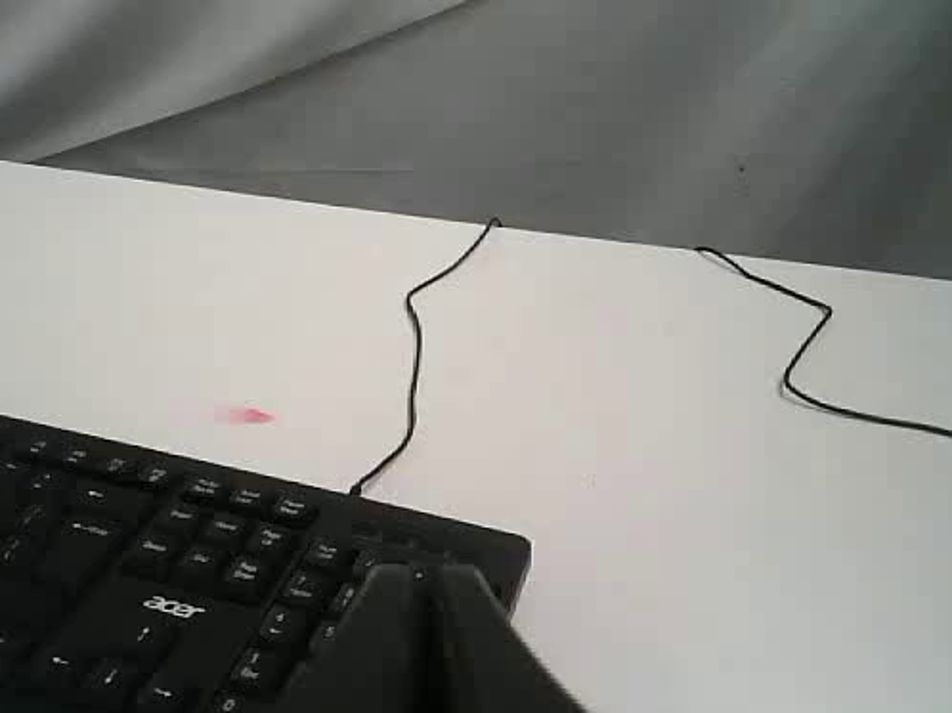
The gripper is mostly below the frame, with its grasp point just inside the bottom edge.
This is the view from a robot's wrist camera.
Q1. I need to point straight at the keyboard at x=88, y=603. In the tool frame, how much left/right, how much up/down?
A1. 4.5 in to the left; 4.1 in down

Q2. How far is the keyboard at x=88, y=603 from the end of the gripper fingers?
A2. 9.7 in

